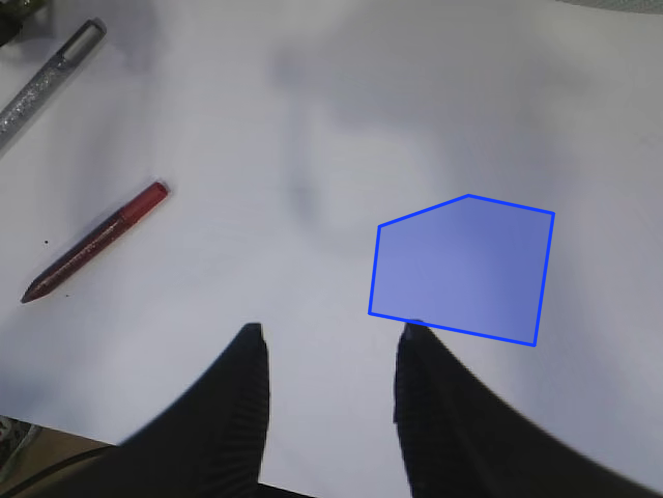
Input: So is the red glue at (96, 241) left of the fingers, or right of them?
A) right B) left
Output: B
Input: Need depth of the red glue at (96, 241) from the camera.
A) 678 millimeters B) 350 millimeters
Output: B
